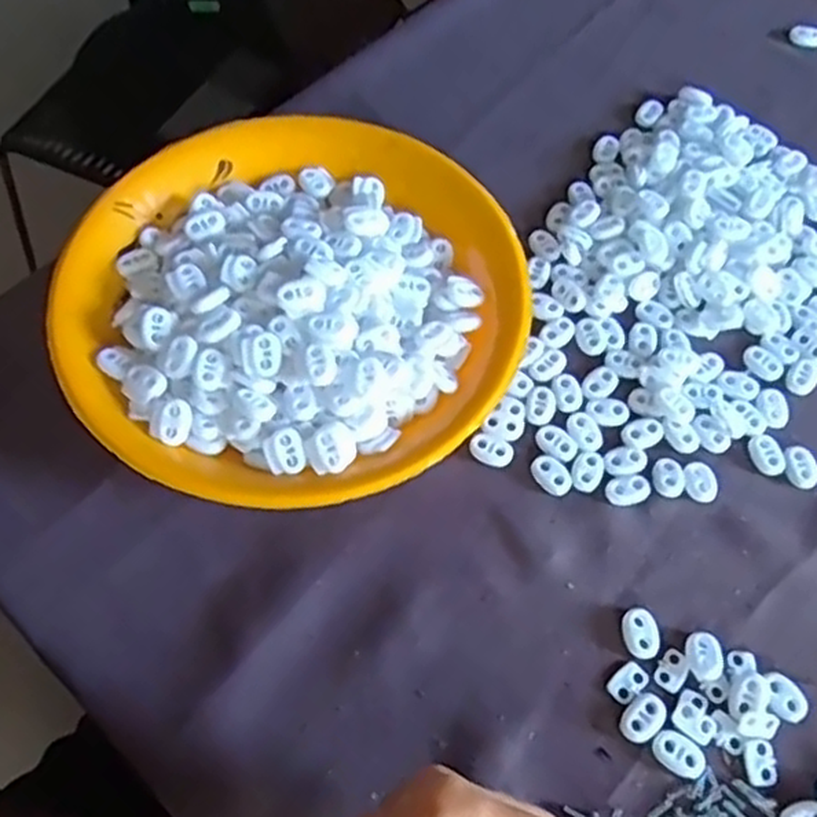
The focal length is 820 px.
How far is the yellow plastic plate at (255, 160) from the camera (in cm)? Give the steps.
Edge pixels: (47, 310), (533, 310)
Real span ≈ 26.1 cm
Apparent span = 533 - 47 = 486 px
Depth = focal length × real span / apparent span = 820 × 26.1 / 486 = 44.0 cm
